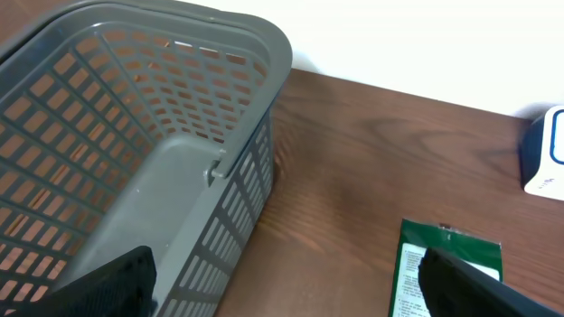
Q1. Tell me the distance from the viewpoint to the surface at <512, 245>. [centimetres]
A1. 43 cm

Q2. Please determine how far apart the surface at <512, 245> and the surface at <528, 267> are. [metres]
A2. 0.03 m

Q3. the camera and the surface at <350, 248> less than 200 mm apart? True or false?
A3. false

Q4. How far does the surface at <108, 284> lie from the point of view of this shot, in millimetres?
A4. 73 mm

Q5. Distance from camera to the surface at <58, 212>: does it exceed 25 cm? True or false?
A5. true

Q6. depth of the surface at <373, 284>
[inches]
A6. 16 in

